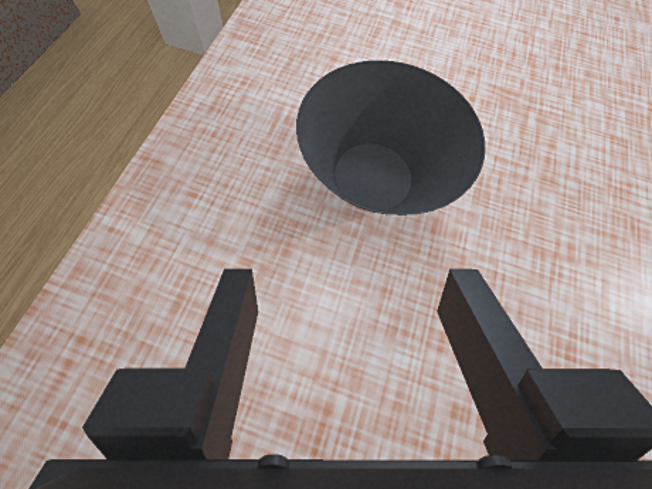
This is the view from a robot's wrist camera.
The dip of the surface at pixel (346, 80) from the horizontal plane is 63 deg.
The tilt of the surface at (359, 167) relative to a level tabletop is 0 deg.
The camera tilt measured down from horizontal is 69 deg.
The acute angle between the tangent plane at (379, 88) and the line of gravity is 29 deg.
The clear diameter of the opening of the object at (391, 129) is 0.172 metres.
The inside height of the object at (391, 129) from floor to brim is 0.076 metres.
